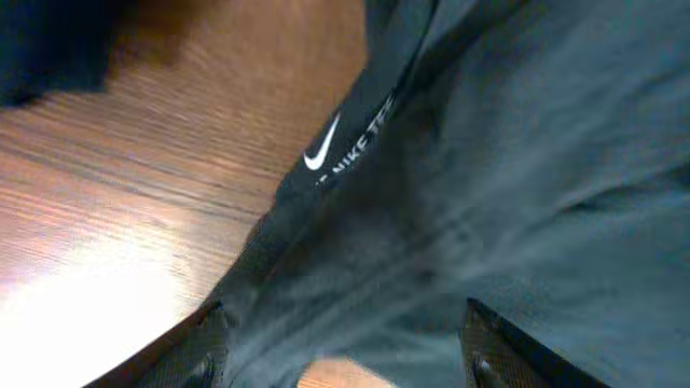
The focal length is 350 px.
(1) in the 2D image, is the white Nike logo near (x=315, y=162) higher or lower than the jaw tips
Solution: Higher.
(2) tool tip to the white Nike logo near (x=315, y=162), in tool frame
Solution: 1.2 cm left / 2.2 cm up / 6.3 cm forward.
